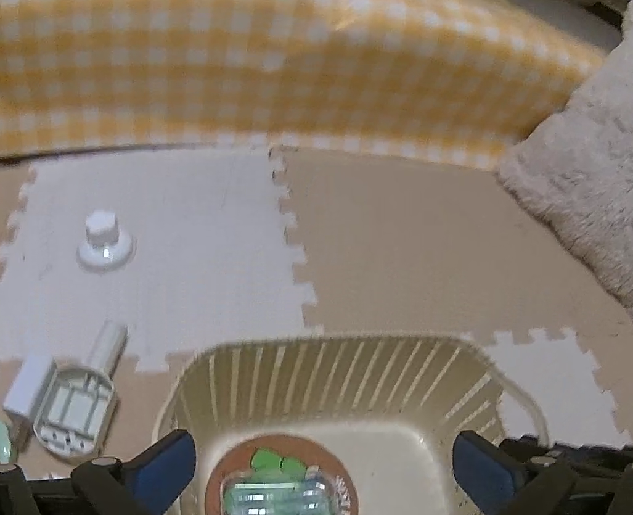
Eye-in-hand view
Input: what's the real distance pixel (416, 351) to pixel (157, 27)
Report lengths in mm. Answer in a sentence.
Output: distance from pixel (416, 351) to pixel (157, 27) is roughly 384 millimeters
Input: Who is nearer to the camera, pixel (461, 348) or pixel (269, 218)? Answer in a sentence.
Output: From the camera's viewpoint, the closer of pixel (461, 348) and pixel (269, 218) is pixel (461, 348).
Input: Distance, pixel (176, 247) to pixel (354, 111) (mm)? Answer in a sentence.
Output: The direct distance between pixel (176, 247) and pixel (354, 111) works out to 271 millimeters.
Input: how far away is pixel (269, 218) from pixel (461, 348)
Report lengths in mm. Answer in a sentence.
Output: From pixel (461, 348) to pixel (269, 218) it is 257 millimeters.
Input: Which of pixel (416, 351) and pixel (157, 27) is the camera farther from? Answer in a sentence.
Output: Of pixel (416, 351) and pixel (157, 27), the more remote from the camera is pixel (157, 27).
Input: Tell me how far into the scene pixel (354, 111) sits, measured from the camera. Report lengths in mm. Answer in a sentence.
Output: In camera coordinates, pixel (354, 111) has a depth of 540 millimeters.
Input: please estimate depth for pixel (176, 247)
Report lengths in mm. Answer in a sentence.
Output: In this image, the depth of pixel (176, 247) is roughly 416 millimeters.
